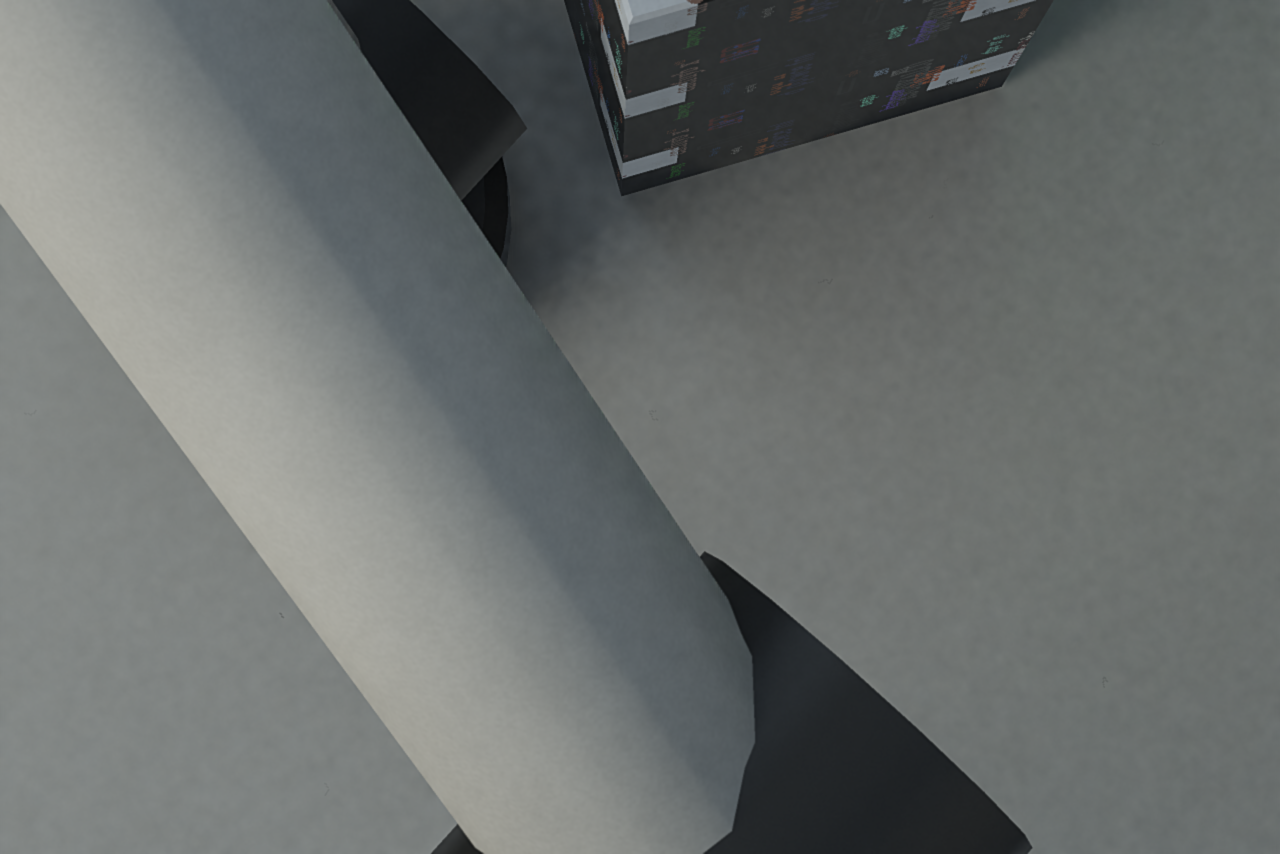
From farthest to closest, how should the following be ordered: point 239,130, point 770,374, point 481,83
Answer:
1. point 770,374
2. point 481,83
3. point 239,130

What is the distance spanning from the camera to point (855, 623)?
0.820 meters

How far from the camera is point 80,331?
2.697 ft

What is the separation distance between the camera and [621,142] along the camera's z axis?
76.0 cm

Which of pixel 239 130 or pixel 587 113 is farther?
pixel 587 113

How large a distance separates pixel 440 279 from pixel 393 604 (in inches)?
1.56

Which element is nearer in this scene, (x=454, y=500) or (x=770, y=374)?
(x=454, y=500)

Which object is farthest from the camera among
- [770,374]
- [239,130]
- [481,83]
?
[770,374]

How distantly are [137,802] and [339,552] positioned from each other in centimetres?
31.1

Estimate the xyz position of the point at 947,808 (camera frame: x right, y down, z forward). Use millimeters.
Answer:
(37, 46, 547)

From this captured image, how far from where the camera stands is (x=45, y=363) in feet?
2.696

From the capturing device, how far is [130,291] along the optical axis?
0.497 metres

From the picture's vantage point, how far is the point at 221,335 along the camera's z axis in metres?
0.498

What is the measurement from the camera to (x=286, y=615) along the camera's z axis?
0.819m

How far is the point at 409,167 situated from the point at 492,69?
323 mm

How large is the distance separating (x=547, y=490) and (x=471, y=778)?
0.132ft

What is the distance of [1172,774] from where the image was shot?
2.684ft

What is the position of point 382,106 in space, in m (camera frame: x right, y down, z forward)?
(-0.029, -0.036, 0.504)

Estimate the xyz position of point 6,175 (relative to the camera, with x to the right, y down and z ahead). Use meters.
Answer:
(-0.069, -0.028, 0.491)

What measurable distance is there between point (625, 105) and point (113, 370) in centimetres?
15.2

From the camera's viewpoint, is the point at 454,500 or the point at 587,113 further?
the point at 587,113

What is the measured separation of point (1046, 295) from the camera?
0.824 metres
